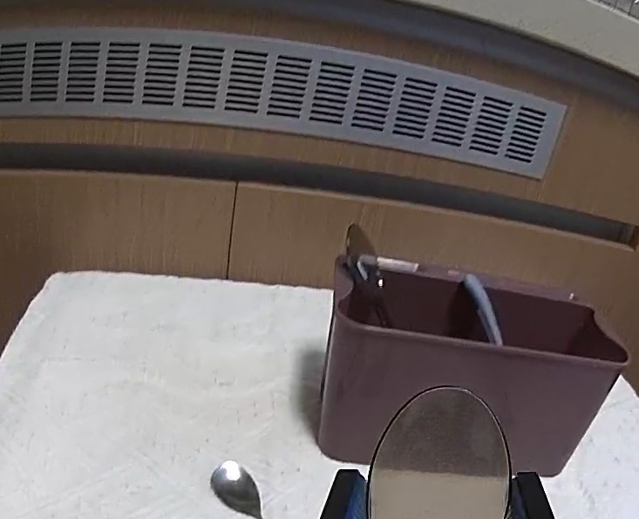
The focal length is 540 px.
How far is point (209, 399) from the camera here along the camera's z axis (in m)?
0.360

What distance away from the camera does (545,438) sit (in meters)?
0.312

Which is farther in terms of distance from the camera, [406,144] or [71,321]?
[406,144]

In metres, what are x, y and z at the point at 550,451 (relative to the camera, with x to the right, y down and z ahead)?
(0.153, 0.127, 0.318)

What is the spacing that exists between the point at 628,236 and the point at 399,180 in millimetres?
284

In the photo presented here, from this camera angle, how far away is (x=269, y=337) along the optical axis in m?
0.439

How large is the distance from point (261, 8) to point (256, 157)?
13.6 centimetres

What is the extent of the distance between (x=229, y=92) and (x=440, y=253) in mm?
259

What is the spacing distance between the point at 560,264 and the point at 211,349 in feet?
1.241

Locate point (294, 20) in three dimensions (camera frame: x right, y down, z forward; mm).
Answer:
(-29, -203, 427)

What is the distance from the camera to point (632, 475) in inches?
13.15

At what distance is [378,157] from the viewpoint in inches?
19.04

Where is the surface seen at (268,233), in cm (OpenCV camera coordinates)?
(-4.9, -2.5, 51.1)

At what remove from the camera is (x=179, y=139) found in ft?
1.520

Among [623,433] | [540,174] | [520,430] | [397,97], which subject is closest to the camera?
[520,430]

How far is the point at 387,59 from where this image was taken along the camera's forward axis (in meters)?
0.445

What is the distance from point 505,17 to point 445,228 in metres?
0.214

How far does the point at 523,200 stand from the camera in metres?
0.520

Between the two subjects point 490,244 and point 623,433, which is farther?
point 490,244

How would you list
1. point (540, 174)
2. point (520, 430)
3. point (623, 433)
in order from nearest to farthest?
1. point (520, 430)
2. point (623, 433)
3. point (540, 174)

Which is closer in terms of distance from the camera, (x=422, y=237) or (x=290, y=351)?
(x=290, y=351)

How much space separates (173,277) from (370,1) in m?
0.305

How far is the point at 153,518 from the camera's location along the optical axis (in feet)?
0.869
